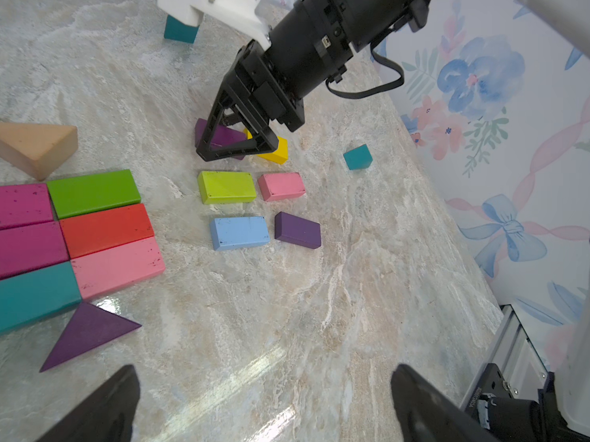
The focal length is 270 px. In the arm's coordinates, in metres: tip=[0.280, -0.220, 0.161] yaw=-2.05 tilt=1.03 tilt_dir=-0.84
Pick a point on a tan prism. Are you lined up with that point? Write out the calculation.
Tan prism: pixel (29, 146)
Where the gripper would land if lowered vertically: (172, 371)
Gap right in the image ≈ -0.127 m
Gap up in the image ≈ 0.134 m
Image right, in the arm's axes = (cos(yaw), sin(yaw)) = (cos(-2.05), sin(-2.05)) = (-0.461, -0.887)
Image up, in the arm's axes = (-sin(yaw), cos(yaw)) = (0.887, -0.461)
Move = gap right × image right + gap up × image up = -0.127 × (-0.461, -0.887) + 0.134 × (0.887, -0.461) = (0.177, 0.051) m
New position = tip + move = (0.280, -0.220) + (0.177, 0.051) = (0.457, -0.169) m
Distance to move = √(0.177² + 0.051²) = 0.184 m
Lined up (within 0.02 m)? 0.184 ≥ 0.02, so no
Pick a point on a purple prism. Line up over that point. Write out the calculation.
Purple prism: pixel (87, 335)
Where the gripper would land if lowered vertically: (172, 371)
Gap right in the image ≈ -0.063 m
Gap up in the image ≈ 0.019 m
Image right, in the arm's axes = (cos(yaw), sin(yaw)) = (cos(-2.05), sin(-2.05)) = (-0.461, -0.887)
Image up, in the arm's axes = (-sin(yaw), cos(yaw)) = (0.887, -0.461)
Move = gap right × image right + gap up × image up = -0.063 × (-0.461, -0.887) + 0.019 × (0.887, -0.461) = (0.046, 0.047) m
New position = tip + move = (0.280, -0.220) + (0.046, 0.047) = (0.326, -0.173) m
Distance to move = √(0.046² + 0.047²) = 0.066 m
Lined up already (within 0.02 m)? 0.066 ≥ 0.02, so no
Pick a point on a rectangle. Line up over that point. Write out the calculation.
Rectangle: pixel (57, 237)
Where the gripper would land if lowered vertically: (172, 371)
Gap right in the image ≈ -0.096 m
Gap up in the image ≈ 0.081 m
Image right, in the arm's axes = (cos(yaw), sin(yaw)) = (cos(-2.05), sin(-2.05)) = (-0.461, -0.887)
Image up, in the arm's axes = (-sin(yaw), cos(yaw)) = (0.887, -0.461)
Move = gap right × image right + gap up × image up = -0.096 × (-0.461, -0.887) + 0.081 × (0.887, -0.461) = (0.116, 0.048) m
New position = tip + move = (0.280, -0.220) + (0.116, 0.048) = (0.396, -0.172) m
Distance to move = √(0.116² + 0.048²) = 0.126 m
Lined up already (within 0.02 m)? 0.126 ≥ 0.02, so no
